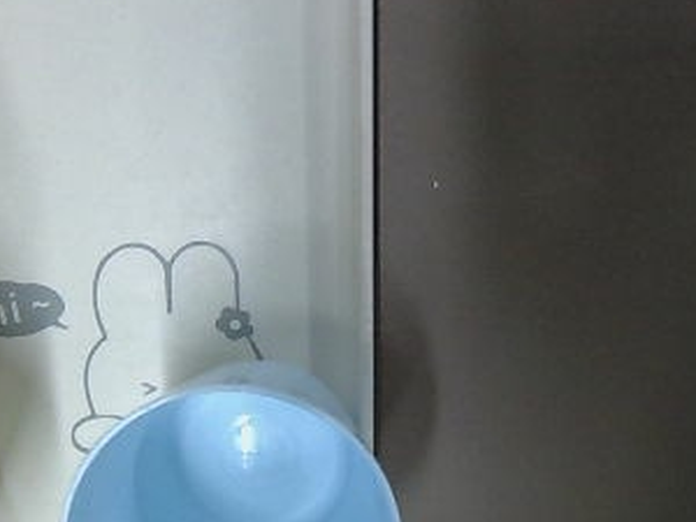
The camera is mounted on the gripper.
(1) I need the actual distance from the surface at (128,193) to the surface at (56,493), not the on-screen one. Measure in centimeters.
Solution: About 9.2 centimeters
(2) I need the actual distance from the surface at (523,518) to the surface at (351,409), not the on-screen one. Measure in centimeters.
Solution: About 6.4 centimeters
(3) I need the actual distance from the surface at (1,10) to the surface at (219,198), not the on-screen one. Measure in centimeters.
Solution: About 7.7 centimeters
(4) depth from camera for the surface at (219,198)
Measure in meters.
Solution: About 0.313 meters
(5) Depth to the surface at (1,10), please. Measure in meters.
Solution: About 0.308 meters
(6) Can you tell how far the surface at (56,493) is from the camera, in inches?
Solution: About 12.7 inches
